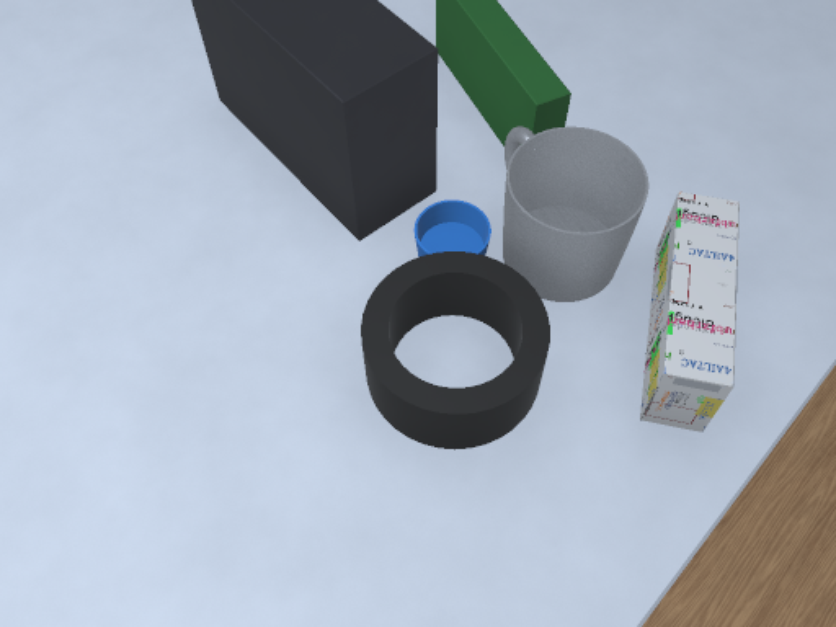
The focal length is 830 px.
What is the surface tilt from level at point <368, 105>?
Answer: ~90 degrees
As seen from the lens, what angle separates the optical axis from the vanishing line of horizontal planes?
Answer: ~58 degrees
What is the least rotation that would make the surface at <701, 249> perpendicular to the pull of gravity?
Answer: ~0 degrees
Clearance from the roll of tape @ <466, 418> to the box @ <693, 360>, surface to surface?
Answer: ~6.1 cm
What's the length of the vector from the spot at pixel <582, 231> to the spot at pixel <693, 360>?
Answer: ~14.5 cm
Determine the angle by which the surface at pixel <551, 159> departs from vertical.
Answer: ~2 degrees
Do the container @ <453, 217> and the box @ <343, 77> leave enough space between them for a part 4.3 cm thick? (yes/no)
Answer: No
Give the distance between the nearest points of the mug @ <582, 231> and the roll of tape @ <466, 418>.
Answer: ~1.8 cm
